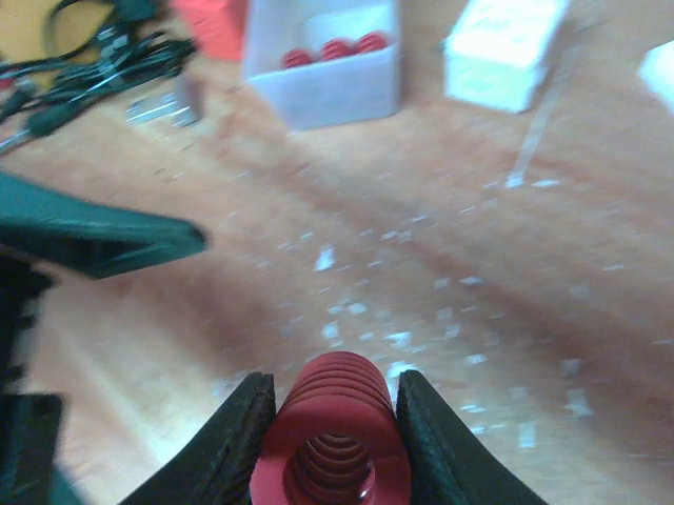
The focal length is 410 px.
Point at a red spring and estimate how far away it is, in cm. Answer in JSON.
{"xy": [333, 449], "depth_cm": 9.3}
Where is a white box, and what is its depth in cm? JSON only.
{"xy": [352, 88], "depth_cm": 29.0}
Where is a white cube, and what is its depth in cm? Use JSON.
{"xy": [656, 71], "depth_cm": 27.7}
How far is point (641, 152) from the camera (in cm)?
26.6
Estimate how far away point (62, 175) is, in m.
0.405
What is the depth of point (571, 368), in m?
0.231
